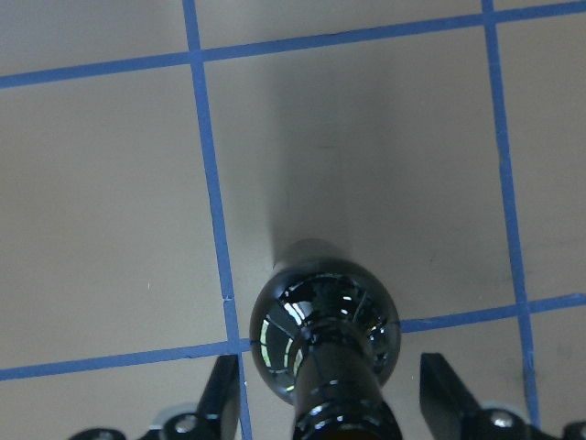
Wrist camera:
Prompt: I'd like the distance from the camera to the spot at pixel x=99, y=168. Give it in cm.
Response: 34.5

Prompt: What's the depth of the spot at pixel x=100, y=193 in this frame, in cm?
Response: 34.6

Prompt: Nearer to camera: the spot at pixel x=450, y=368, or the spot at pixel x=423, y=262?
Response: spot at pixel x=450, y=368

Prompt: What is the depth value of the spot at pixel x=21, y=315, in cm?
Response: 34.9

